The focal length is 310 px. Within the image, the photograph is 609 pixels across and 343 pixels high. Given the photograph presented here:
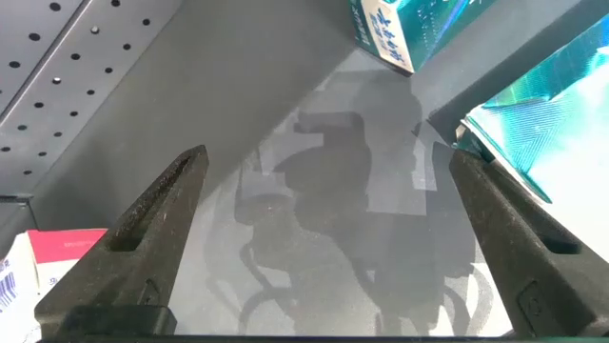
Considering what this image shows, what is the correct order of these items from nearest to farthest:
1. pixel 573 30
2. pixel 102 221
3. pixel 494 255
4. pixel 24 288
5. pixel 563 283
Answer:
pixel 563 283
pixel 494 255
pixel 573 30
pixel 24 288
pixel 102 221

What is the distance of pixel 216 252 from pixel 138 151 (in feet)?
0.35

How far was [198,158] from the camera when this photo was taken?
0.11 m

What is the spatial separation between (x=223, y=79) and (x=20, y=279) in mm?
169

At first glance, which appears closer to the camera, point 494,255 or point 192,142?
point 494,255

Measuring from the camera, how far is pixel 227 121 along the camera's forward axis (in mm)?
210

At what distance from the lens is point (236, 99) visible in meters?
0.21

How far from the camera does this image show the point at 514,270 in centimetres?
8.6

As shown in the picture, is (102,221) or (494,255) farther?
(102,221)

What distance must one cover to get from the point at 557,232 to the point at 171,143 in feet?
0.74

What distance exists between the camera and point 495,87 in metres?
0.15

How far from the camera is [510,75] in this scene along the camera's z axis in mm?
145

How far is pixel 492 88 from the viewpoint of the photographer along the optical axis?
0.15 meters

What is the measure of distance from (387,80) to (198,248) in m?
0.16

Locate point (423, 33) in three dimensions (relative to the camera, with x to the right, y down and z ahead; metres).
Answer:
(0.054, -0.064, 0.138)

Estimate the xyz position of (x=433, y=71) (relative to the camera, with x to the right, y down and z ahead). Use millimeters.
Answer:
(67, -54, 160)

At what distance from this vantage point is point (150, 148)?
237 mm
